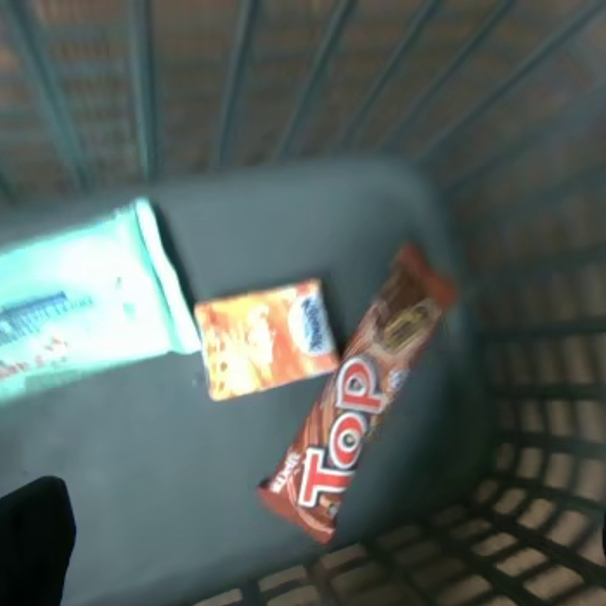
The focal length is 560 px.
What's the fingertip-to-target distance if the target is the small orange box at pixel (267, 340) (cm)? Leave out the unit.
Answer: 21.9
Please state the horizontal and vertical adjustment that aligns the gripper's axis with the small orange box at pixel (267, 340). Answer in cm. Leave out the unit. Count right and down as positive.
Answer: [-3.7, 7.8]
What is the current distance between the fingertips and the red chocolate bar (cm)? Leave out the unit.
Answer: 24.4
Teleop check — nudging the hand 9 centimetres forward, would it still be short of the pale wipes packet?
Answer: yes
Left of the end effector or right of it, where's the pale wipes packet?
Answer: left
